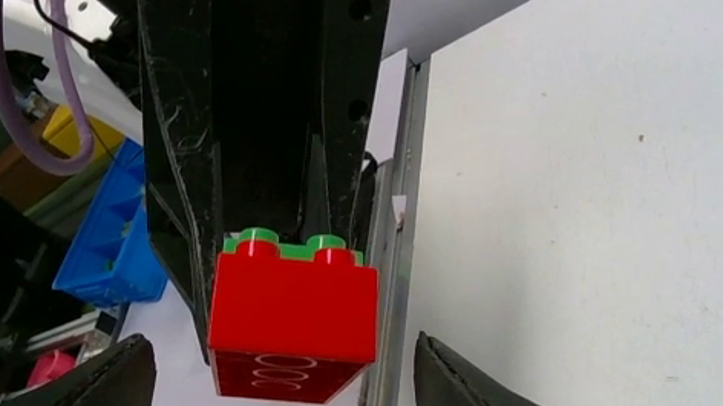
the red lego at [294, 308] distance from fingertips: 1.5 inches.
